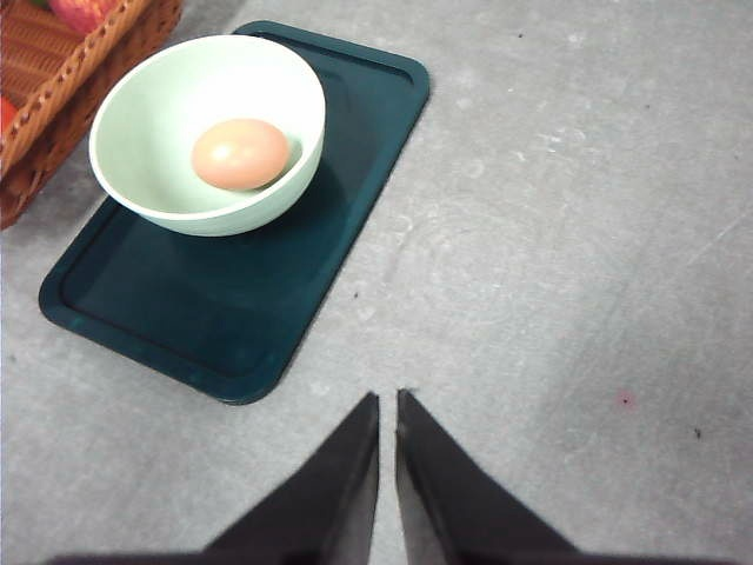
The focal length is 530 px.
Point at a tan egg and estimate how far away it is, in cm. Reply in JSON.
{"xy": [241, 154], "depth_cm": 31.4}
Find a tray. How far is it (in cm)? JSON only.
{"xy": [178, 319], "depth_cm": 31.5}
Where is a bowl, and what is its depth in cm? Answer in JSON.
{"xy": [201, 131], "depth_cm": 35.0}
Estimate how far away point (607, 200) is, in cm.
33.5
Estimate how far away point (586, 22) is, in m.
0.401
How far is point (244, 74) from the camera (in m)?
0.340
